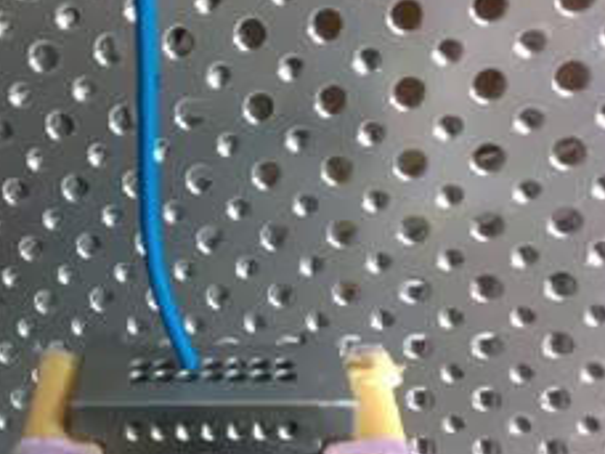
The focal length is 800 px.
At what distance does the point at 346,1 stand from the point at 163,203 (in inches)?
3.09

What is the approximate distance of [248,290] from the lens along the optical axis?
0.821 feet

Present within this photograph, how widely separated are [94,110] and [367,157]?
8.0 cm

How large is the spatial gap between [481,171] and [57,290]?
0.451 feet

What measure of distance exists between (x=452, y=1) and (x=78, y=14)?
9.9 cm

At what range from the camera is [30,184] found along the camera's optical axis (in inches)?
9.49

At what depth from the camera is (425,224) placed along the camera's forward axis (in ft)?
0.785

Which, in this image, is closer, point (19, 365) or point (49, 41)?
point (49, 41)

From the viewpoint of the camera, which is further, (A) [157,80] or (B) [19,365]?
(B) [19,365]

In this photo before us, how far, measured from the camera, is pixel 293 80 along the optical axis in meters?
0.221

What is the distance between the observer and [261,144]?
9.03 inches

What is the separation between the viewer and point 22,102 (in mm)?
231

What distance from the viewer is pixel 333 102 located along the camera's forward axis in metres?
0.225

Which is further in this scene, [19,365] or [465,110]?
[19,365]

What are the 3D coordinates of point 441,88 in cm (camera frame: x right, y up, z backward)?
(3.6, 3.6, -21.9)

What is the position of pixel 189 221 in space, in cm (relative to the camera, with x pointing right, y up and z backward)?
(-3.4, 0.2, -24.1)

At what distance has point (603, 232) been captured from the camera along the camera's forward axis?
0.232 m

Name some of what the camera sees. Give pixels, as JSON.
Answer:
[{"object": "blue cable", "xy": [152, 150]}, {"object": "dark connector", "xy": [210, 404]}]
